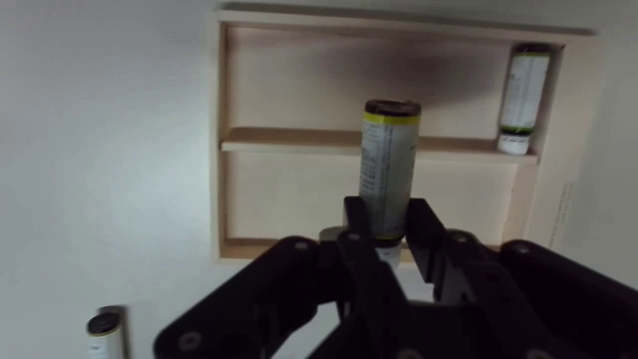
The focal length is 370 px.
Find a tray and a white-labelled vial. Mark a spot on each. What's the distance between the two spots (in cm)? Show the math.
Tray: pixel (215, 149), depth ≈ 25.9 cm
White-labelled vial: pixel (388, 169), depth ≈ 16.0 cm
Gap in the image plane ≈ 10.5 cm
Depth gap = 25.9 − 16.0 = 9.9 cm
Total distance = √(gap in the image plane² + depth gap²) = √(10.5² + 9.9²) = 14.4 cm
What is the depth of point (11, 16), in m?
0.245
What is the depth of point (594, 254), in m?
0.343
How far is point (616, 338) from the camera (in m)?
0.094
